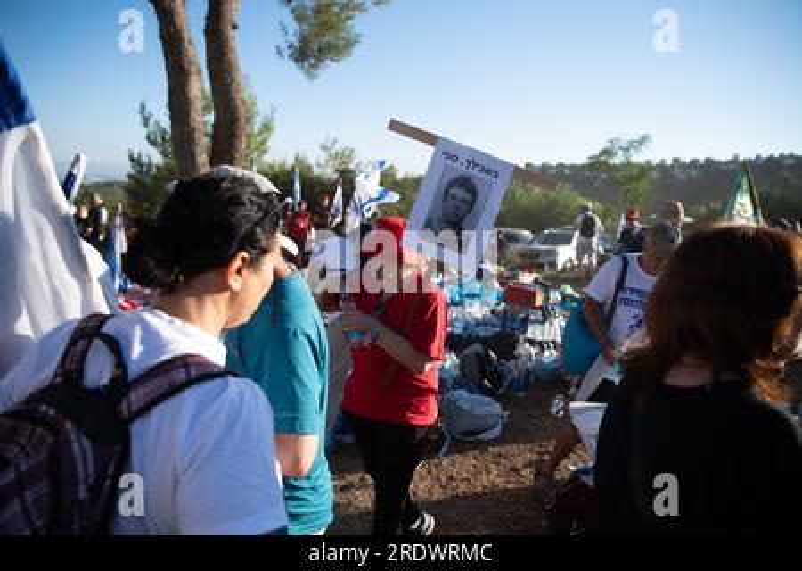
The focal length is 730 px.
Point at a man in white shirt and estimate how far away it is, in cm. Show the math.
Pixel: (610, 334)
Edges: (539, 498), (656, 223)
Apparent size = sqrt((656 - 539)^2 + (498 - 223)^2) = 299 px
True size ≈ 155.6 cm
Distance = focal length * true size / apparent size = 730 * 155.6 / 299 = 379.9 cm
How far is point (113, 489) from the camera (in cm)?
156.7
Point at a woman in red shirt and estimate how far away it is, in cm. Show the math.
Pixel: (392, 372)
Edges: (392, 218), (396, 532)
Apparent size = sqrt((396 - 392)^2 + (532 - 218)^2) = 314 px
True size ≈ 136.7 cm
Distance = focal length * true size / apparent size = 730 * 136.7 / 314 = 317.8 cm
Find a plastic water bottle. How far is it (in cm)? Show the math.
Pixel: (351, 332)
Edges: (344, 293), (359, 347)
Apparent size = sqrt((359 - 344)^2 + (347 - 293)^2) = 56 px
True size ≈ 25.0 cm
Distance = focal length * true size / apparent size = 730 * 25.0 / 56 = 325.9 cm
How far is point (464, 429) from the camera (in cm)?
526.1
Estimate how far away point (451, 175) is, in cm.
326.4
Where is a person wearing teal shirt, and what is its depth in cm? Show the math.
Pixel: (291, 393)
Edges: (277, 264), (312, 532)
Apparent size = sqrt((312 - 277)^2 + (532 - 264)^2) = 270 px
True size ≈ 83.7 cm
Distance = focal length * true size / apparent size = 730 * 83.7 / 270 = 226.3 cm
